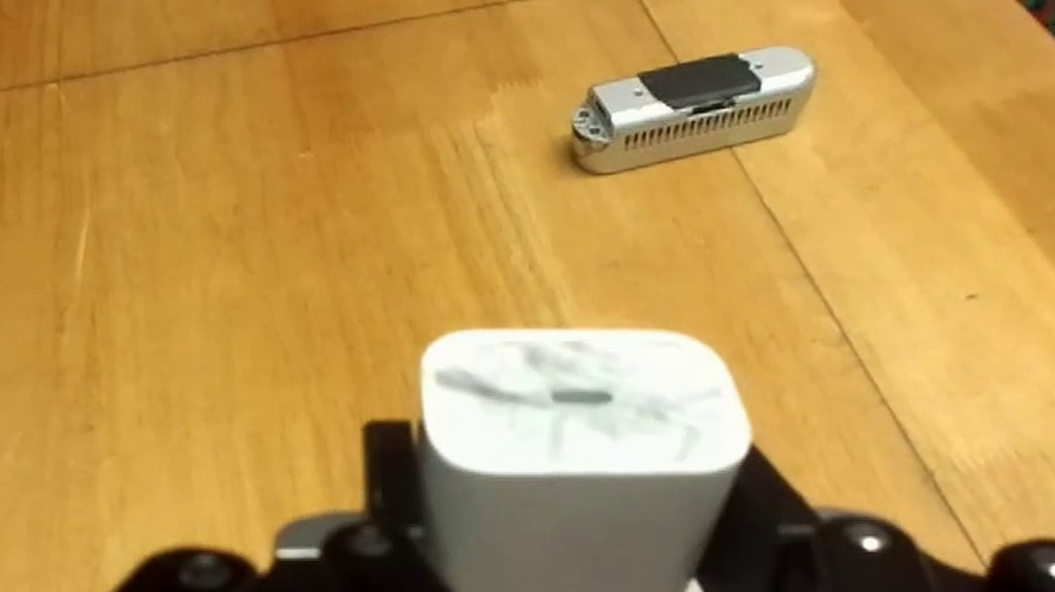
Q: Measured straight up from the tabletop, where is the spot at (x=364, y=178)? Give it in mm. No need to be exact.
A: around 0 mm
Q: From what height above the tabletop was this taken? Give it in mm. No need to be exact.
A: around 251 mm
